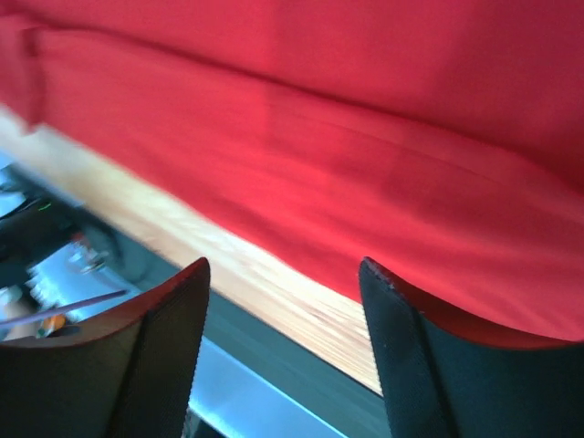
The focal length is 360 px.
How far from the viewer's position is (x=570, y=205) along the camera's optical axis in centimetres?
13.0

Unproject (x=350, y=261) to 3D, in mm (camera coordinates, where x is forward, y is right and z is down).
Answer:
(212, 38, 26)

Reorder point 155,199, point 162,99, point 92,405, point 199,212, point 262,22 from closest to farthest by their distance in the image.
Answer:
point 92,405 → point 262,22 → point 162,99 → point 199,212 → point 155,199

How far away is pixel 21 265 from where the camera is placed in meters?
0.39

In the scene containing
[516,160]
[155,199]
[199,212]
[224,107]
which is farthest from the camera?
[155,199]

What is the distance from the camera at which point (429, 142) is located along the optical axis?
0.14 meters

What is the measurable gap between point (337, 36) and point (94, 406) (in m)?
0.14

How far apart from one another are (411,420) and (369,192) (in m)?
0.11

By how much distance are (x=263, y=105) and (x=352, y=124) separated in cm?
4.8

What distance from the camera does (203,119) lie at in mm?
207

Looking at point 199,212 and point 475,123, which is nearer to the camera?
point 475,123

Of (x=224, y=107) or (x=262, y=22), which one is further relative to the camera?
(x=224, y=107)

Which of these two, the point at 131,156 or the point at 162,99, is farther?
the point at 131,156

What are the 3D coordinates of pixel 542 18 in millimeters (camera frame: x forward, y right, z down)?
(105, 76, -60)

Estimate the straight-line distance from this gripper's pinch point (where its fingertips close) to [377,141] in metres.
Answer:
0.07

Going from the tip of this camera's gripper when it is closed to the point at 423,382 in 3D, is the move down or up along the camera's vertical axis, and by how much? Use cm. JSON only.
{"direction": "down", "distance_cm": 1.8}

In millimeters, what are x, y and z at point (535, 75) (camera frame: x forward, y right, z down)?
(114, 81, -46)

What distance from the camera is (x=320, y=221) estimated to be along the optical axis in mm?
206

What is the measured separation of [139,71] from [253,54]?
87 millimetres

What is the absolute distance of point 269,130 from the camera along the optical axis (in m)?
0.18

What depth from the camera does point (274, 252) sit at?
24.7 centimetres

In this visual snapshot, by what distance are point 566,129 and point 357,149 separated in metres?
0.08

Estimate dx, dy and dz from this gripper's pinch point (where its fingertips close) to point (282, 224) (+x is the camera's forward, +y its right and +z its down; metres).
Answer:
(0.077, -0.002, -0.016)

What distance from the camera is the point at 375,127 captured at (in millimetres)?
153

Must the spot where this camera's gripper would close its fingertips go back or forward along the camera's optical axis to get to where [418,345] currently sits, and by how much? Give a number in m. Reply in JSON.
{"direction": "back", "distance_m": 0.064}

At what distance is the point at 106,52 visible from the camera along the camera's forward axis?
0.701 feet

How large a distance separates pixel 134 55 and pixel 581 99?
211mm
